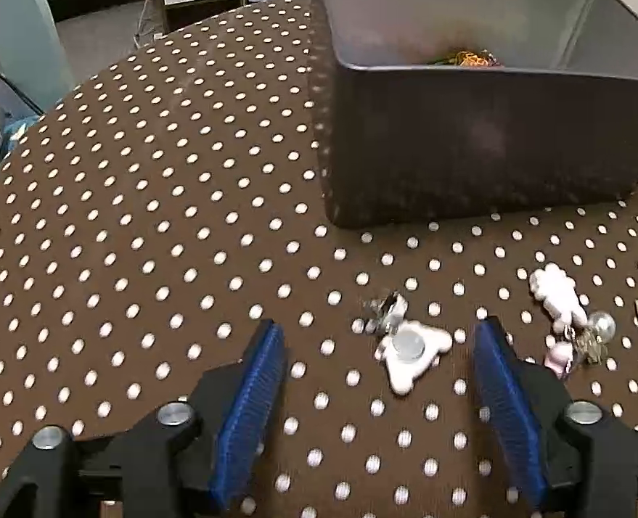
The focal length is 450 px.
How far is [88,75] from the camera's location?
4.355ft

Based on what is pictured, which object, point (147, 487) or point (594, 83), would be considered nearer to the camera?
point (147, 487)

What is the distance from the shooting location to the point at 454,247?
0.504ft

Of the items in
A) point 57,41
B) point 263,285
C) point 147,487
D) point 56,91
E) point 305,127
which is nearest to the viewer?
point 147,487

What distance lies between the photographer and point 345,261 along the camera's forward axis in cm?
15.0

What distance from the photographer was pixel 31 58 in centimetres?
49.7

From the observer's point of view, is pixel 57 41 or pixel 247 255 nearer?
pixel 247 255

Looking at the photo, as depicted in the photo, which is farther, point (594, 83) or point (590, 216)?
point (590, 216)

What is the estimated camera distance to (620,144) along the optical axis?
0.13m

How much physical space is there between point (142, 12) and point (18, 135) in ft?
4.29

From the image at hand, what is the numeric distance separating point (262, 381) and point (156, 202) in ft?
0.30

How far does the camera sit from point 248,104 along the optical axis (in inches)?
7.54

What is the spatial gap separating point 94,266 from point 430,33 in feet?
0.58

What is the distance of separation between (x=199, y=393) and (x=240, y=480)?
2.1 centimetres

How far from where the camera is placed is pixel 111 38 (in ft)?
4.79

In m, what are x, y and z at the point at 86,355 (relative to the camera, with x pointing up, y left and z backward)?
(-0.032, 0.076, -0.129)

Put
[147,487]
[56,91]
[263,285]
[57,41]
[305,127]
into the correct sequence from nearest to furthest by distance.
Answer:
[147,487] → [263,285] → [305,127] → [57,41] → [56,91]

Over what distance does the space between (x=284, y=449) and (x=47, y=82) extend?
65.3 centimetres

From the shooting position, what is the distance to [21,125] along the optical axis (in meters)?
0.55

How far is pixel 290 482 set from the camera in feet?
0.37

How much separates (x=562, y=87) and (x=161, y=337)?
14.2 cm

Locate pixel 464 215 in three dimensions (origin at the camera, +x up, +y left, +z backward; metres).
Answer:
(0.016, -0.054, -0.161)

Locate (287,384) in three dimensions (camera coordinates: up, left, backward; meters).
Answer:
(-0.036, 0.010, -0.127)
